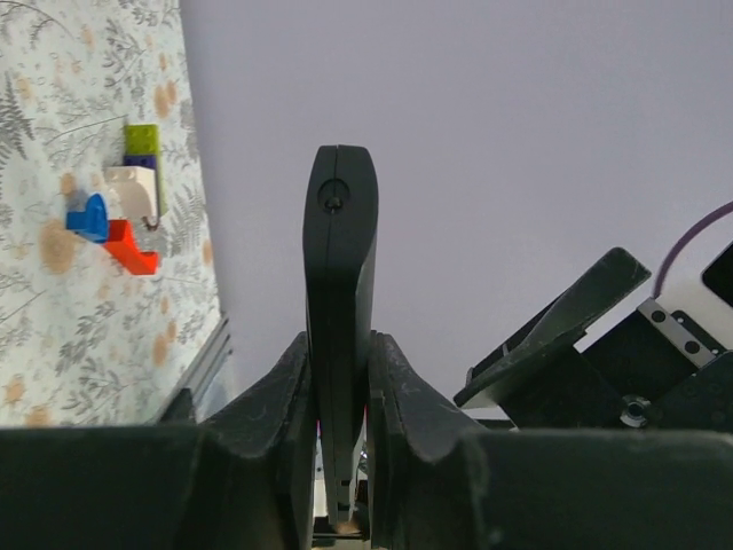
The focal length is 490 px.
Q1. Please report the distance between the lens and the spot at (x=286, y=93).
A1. 28.8 inches.

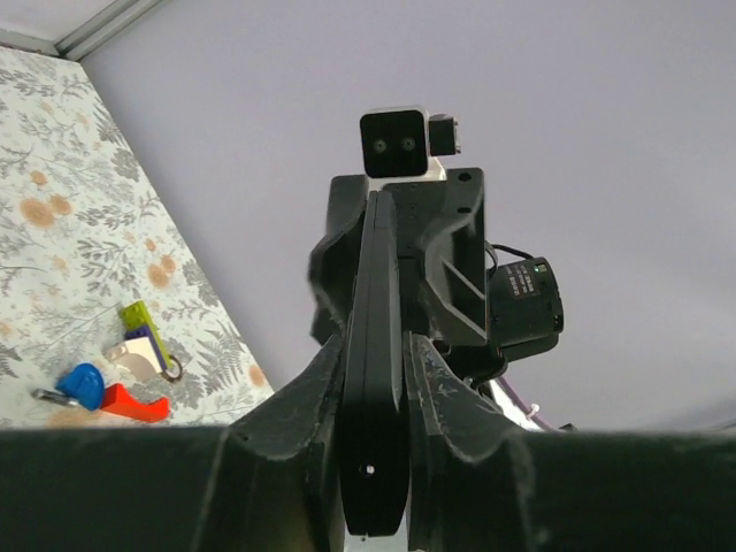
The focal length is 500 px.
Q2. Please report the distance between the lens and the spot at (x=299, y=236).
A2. 33.1 inches.

